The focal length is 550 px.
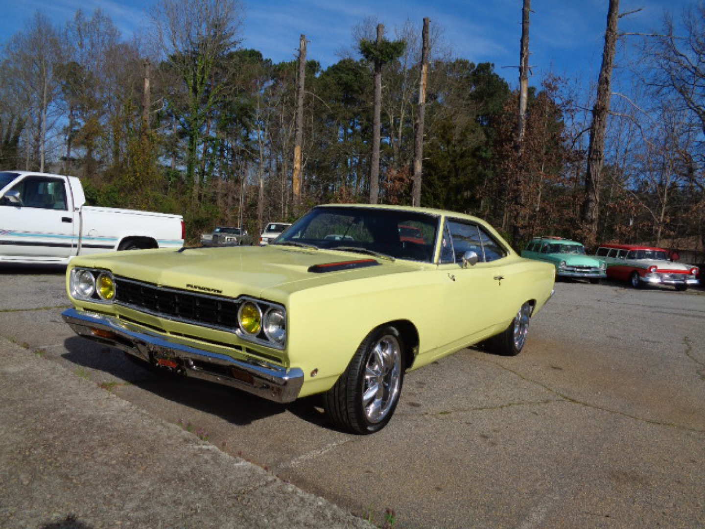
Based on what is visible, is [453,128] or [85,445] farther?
[453,128]

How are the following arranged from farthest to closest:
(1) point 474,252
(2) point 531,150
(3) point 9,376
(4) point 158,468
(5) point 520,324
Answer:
(2) point 531,150 → (5) point 520,324 → (1) point 474,252 → (3) point 9,376 → (4) point 158,468

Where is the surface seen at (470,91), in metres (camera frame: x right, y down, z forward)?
(9.23, -13.56, 42.72)

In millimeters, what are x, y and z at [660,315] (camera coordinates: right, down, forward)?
(5804, 963, 10266)

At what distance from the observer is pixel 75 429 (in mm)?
3072

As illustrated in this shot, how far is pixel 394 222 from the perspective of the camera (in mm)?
4582

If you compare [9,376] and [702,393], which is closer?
[9,376]

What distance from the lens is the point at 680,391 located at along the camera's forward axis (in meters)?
5.09

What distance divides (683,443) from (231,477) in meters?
3.08

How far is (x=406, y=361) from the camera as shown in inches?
154

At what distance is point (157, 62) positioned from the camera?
36000 millimetres

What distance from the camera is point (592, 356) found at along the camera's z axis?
6281 mm

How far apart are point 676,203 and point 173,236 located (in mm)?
30129

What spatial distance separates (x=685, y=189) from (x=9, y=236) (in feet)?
99.7

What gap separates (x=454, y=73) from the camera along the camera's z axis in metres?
41.5

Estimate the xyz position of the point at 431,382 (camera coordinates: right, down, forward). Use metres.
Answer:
(0.69, 1.04, 4.80)

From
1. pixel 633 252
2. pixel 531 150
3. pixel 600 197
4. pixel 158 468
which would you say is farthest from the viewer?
pixel 600 197

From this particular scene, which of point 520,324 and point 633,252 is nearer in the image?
point 520,324

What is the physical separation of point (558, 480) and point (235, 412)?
2049mm

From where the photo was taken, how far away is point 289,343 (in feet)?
9.16

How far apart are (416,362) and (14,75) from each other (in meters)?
49.0

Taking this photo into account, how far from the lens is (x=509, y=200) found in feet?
81.7

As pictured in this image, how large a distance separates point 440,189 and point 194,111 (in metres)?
17.4
